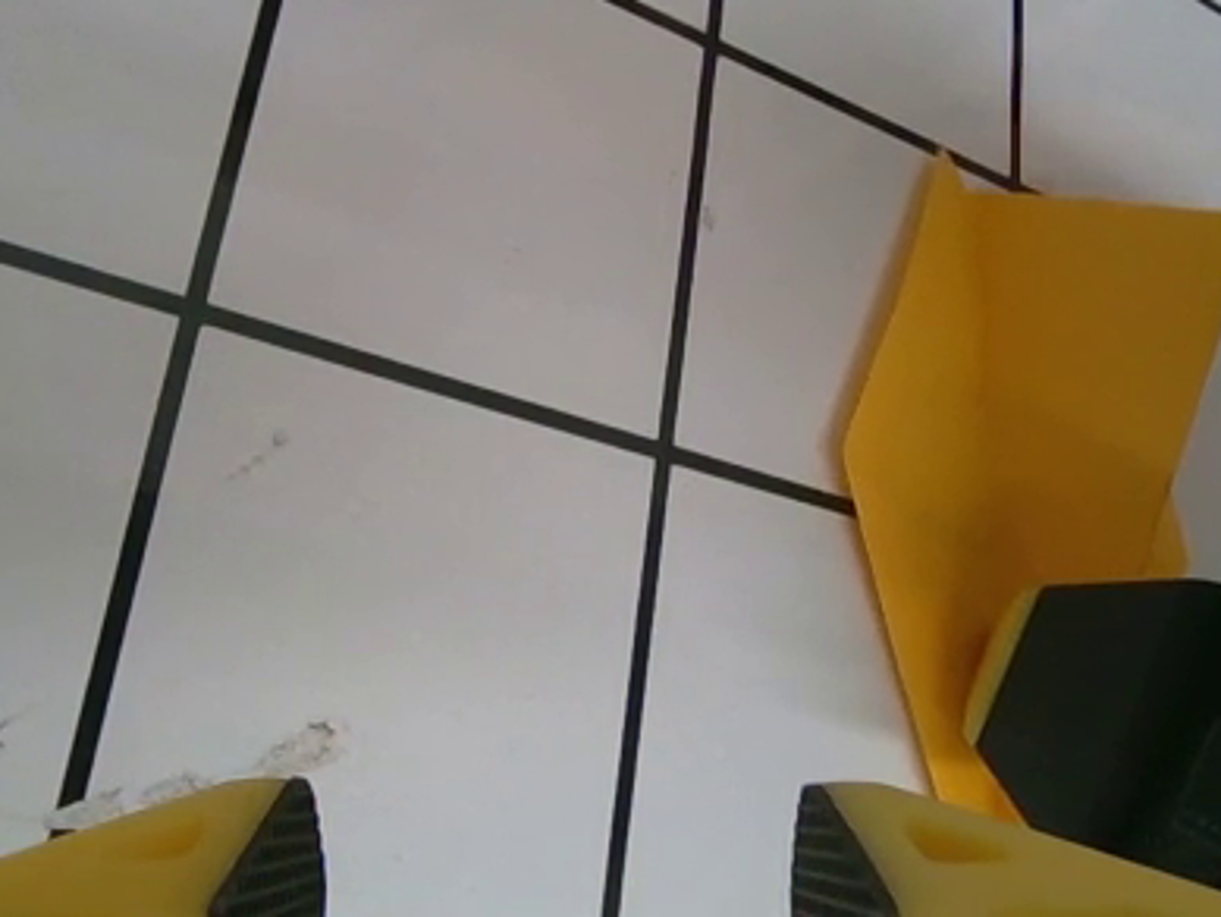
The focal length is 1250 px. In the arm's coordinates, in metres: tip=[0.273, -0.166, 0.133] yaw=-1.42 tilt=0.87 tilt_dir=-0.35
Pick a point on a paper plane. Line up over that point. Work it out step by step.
Paper plane: pixel (1049, 378)
Going straight down, the gripper lands at: (163, 780)
Offset right in the image ≈ 0.198 m
Offset up in the image ≈ 0.090 m
Image right, in the arm's axes = (cos(yaw), sin(yaw)) = (cos(-1.42), sin(-1.42)) = (0.150, -0.989)
Image up, in the arm's axes = (-sin(yaw), cos(yaw)) = (0.989, 0.150)
Move = offset right * image right + offset up * image up = 0.198 * (0.150, -0.989) + 0.090 * (0.989, 0.150) = (0.119, -0.182) m
Goal = tip + move = (0.273, -0.166) + (0.119, -0.182) = (0.392, -0.348) m
Distance to move = sqrt(0.119^2 + (-0.182)^2) = 0.217 m
Lined up to begin with (within 0.02 m)? 0.217 >= 0.02, so no
